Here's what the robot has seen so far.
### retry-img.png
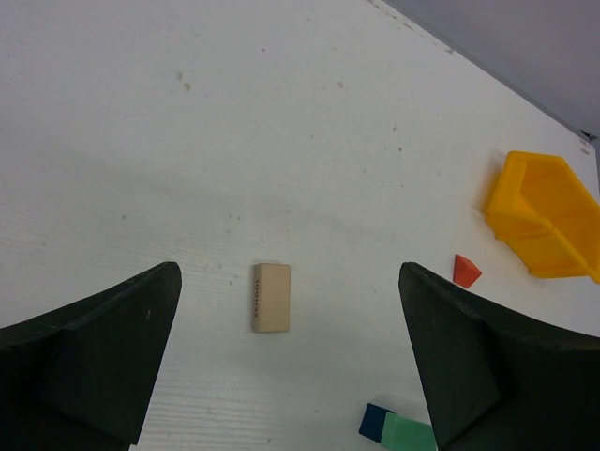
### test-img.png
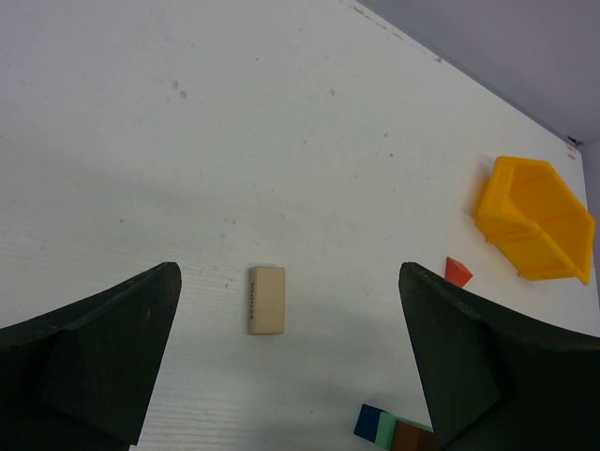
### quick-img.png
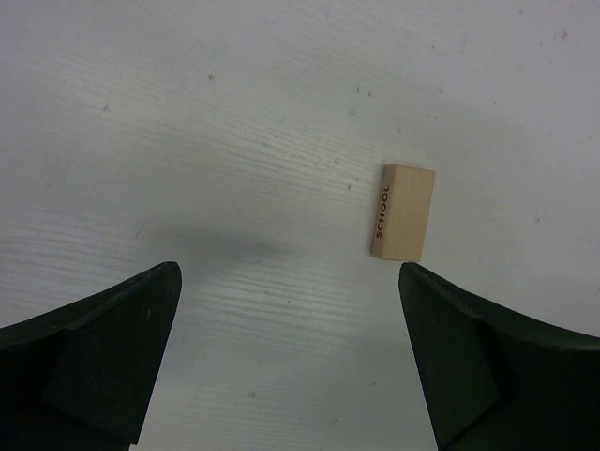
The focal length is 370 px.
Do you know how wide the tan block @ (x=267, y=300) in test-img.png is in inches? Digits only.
1.3
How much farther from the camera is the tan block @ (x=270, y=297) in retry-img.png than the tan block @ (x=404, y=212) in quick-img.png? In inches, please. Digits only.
3.7
